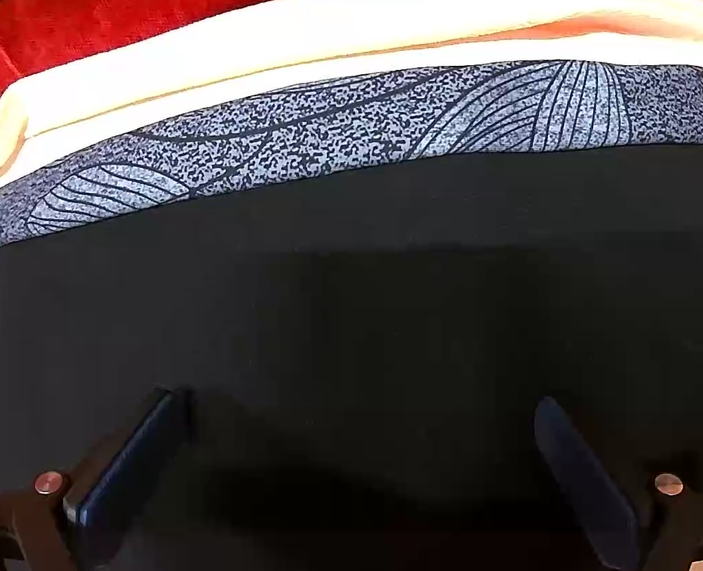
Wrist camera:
**Judging from the image, how far is the grey leaf-patterned waistband at (386, 117) from pixel (448, 380) (centimetres)? Number only.**
8.5

**Measure how far pixel (520, 14) and the cream cloth at (283, 28) are from each other. Measure in centimetres. Number only.**
9.8

**What's the spatial distance between pixel (21, 171) and pixel (202, 330) (centimetres)? Number only.**
16.3

**Tell which is farther away: the cream cloth at (283, 28) or the grey leaf-patterned waistband at (386, 117).**
cream cloth

**What is the distance between the camera and pixel (448, 380) (centimetres)? Number only.**
13.0

**What's the z-distance of pixel (314, 405) from the camera (centimetres)? Number only.**
13.3

